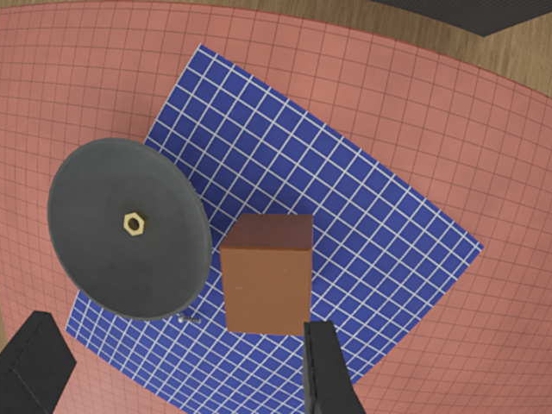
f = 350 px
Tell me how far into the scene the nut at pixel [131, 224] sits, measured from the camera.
About 25.3cm from the camera.
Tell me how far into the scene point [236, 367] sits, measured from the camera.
About 28.8cm from the camera.
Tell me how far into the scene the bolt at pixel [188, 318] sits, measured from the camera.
About 27.3cm from the camera.
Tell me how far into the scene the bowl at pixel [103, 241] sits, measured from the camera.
About 25.9cm from the camera.
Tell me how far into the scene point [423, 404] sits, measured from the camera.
About 28.3cm from the camera.
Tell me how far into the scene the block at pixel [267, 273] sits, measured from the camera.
About 18.9cm from the camera.
